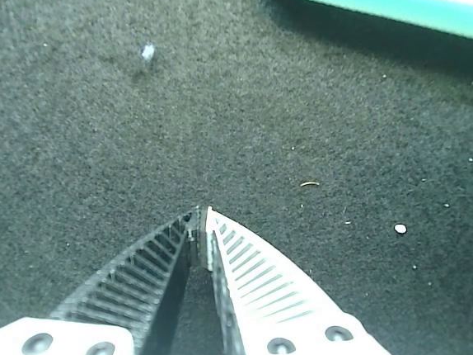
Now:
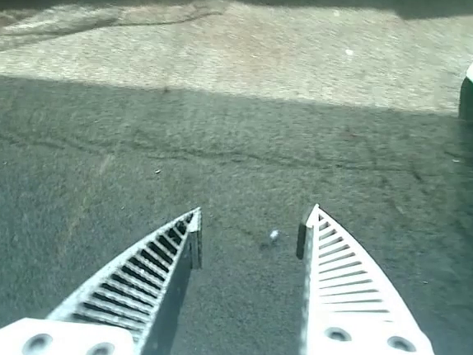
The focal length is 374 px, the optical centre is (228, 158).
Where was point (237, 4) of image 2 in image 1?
out of view
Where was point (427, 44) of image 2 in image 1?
out of view
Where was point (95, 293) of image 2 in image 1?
on the gripper
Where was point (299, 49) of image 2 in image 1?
out of view
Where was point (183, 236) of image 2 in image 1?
on the gripper
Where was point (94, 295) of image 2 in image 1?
on the gripper
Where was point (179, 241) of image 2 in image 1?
on the gripper
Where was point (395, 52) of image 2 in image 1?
out of view
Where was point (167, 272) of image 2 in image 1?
on the gripper
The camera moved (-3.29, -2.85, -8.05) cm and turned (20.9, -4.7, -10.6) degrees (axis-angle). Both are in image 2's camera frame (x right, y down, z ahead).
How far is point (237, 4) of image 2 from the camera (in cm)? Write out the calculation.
Same point in image 1: out of view, so can't triangulate
Depth ≈ 28.1 cm
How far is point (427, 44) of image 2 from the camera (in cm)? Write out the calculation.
Same point in image 1: out of view, so can't triangulate
Depth ≈ 25.4 cm
